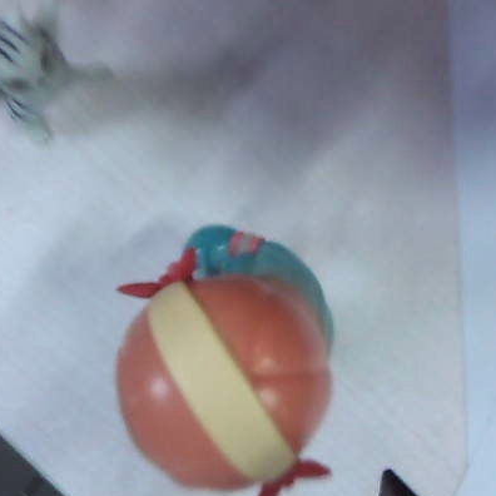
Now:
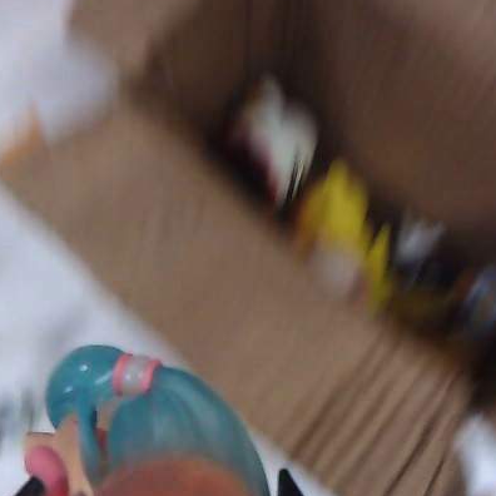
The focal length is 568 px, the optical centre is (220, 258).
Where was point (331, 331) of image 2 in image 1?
out of view
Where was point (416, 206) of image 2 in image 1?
out of view
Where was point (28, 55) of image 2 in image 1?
out of view
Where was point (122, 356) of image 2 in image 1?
moved
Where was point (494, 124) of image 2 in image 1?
out of view
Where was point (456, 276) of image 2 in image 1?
out of view
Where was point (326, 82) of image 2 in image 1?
out of view
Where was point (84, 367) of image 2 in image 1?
moved
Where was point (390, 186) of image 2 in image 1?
out of view
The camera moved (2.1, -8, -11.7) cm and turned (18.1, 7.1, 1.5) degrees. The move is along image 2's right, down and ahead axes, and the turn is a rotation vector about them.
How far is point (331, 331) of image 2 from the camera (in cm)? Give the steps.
Match in image 1: out of view, so can't triangulate
Depth ≈ 20.2 cm
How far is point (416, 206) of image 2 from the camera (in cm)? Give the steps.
Match in image 1: out of view, so can't triangulate
Depth ≈ 31.1 cm
